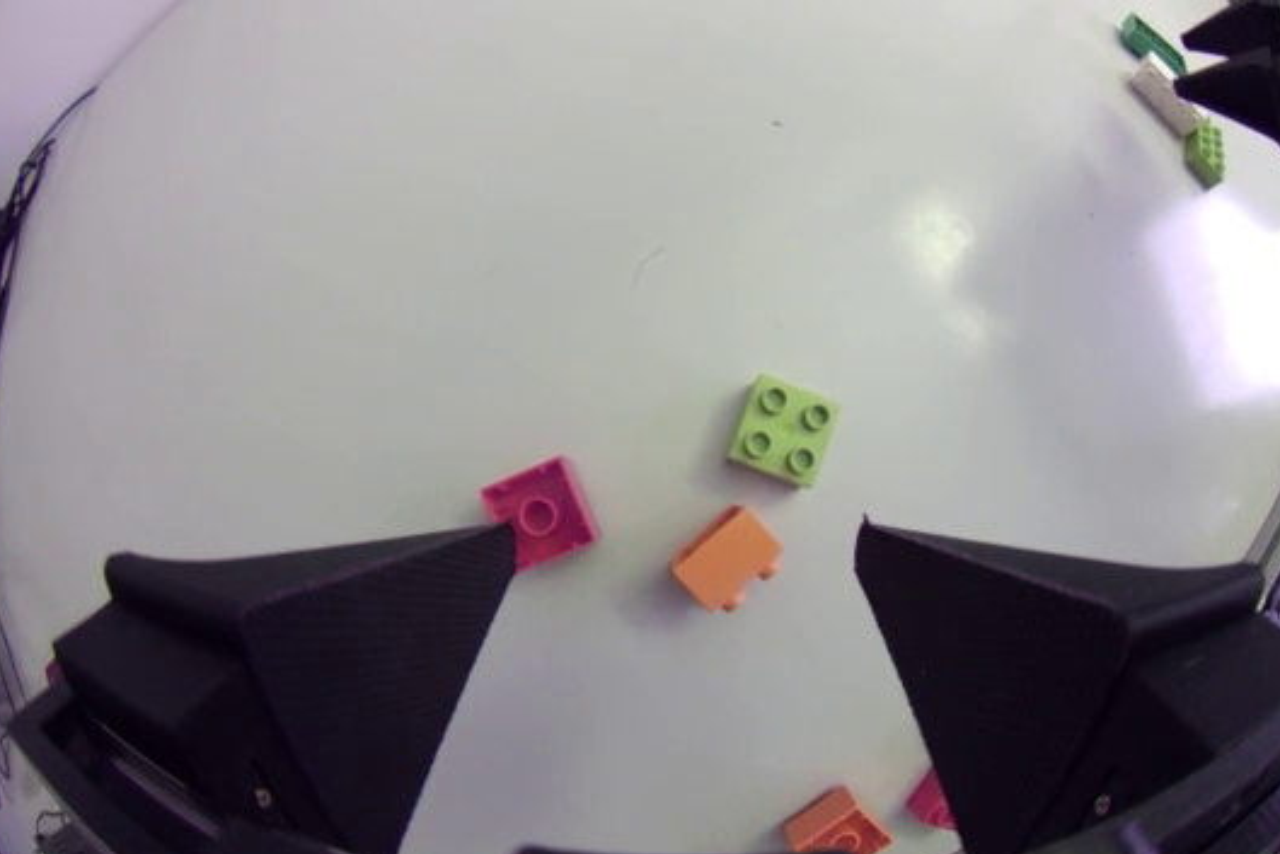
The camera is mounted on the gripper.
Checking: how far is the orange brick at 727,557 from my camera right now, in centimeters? 16.7 cm.
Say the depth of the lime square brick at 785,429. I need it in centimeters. 18.5 cm.
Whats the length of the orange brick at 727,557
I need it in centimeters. 3.3 cm.
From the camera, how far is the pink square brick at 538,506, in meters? 0.180 m.
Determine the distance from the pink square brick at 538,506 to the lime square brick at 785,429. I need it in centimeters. 8.8 cm.
